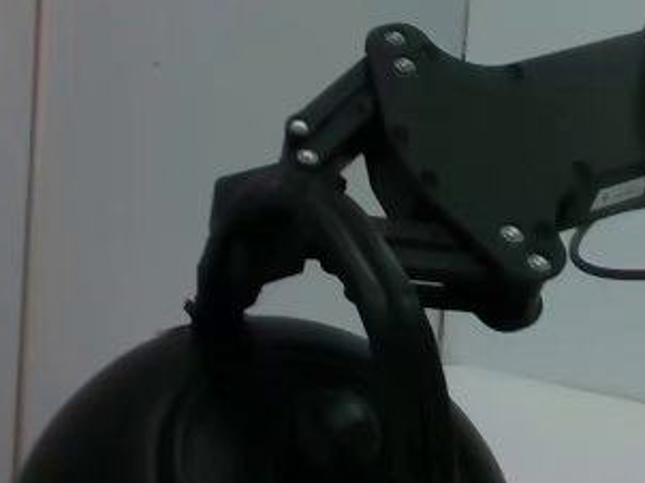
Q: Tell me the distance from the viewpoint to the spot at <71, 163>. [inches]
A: 22.7
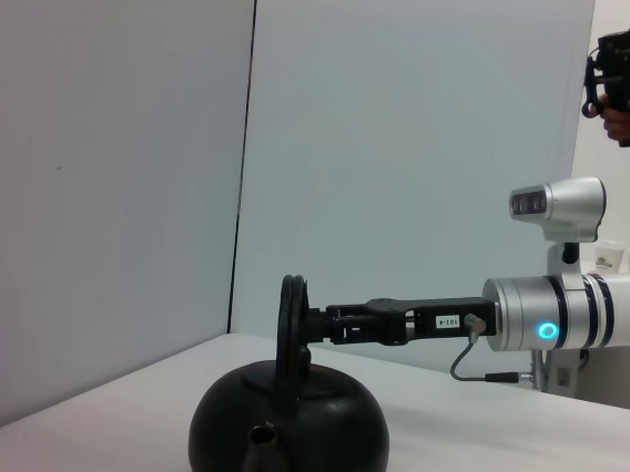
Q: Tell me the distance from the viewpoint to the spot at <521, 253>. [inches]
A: 30.0
